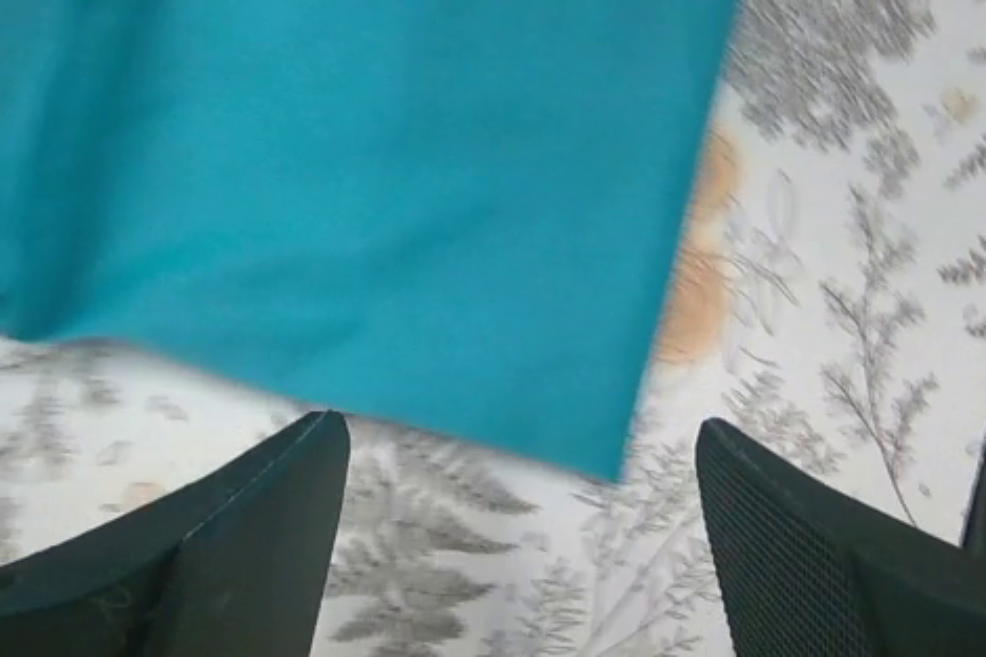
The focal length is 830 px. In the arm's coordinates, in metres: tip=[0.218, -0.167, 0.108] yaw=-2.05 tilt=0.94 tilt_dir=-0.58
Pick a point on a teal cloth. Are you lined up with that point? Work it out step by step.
Teal cloth: at (336, 122)
Where the gripper would land if lowered straight down: (479, 416)
Offset right in the image: about -0.041 m
Offset up in the image: about 0.080 m
Image right, in the arm's axes = (cos(yaw), sin(yaw)) = (cos(-2.05), sin(-2.05)) = (-0.461, -0.887)
Image up, in the arm's axes = (-sin(yaw), cos(yaw)) = (0.887, -0.461)
Move = offset right * image right + offset up * image up = -0.041 * (-0.461, -0.887) + 0.080 * (0.887, -0.461) = (0.090, -0.001) m
New position = tip + move = (0.218, -0.167) + (0.090, -0.001) = (0.308, -0.168) m
Distance to move = sqrt(0.090^2 + (-0.001)^2) = 0.090 m
Lined up (within 0.02 m)? 0.090 >= 0.02, so no
